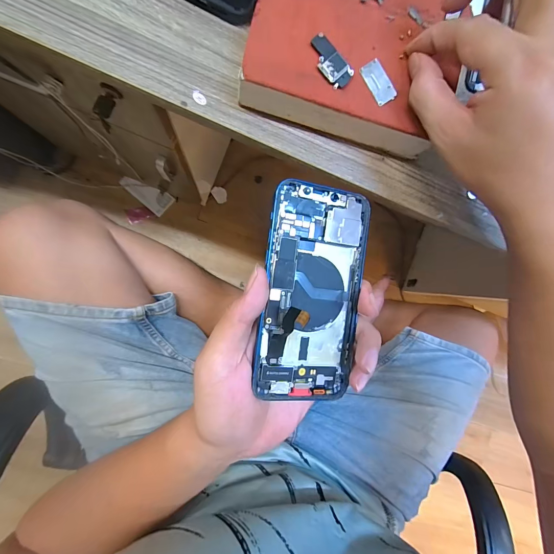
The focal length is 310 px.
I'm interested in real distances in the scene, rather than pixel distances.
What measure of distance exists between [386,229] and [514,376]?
918 millimetres

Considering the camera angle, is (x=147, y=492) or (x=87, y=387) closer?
(x=147, y=492)

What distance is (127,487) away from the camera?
0.250 meters

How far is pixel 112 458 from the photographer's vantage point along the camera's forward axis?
0.861 feet

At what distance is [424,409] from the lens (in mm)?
452

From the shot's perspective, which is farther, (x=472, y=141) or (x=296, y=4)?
(x=296, y=4)

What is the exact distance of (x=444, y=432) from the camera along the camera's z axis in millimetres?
449

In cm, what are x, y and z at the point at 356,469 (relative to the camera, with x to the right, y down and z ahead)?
(10.7, 25.6, 41.1)

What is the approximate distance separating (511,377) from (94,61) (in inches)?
17.32

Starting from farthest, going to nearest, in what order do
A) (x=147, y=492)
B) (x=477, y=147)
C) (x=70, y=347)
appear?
(x=70, y=347)
(x=147, y=492)
(x=477, y=147)

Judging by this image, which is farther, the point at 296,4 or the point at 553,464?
the point at 553,464

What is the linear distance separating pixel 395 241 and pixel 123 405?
100.4 centimetres

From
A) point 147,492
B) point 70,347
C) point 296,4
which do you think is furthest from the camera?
point 70,347

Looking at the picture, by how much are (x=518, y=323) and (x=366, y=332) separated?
0.145 metres

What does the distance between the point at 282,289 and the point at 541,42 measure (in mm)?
192

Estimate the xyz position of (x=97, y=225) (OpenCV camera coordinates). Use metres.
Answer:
(-0.215, -0.062, 0.369)

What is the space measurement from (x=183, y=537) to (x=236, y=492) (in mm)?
95

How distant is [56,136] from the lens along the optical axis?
795mm

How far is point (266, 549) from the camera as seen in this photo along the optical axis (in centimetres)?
23.4

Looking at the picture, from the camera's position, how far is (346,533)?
285 millimetres

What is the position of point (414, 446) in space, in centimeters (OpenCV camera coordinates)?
(19.3, 23.9, 43.3)

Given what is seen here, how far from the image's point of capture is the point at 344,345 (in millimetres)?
224

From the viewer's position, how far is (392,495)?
418mm
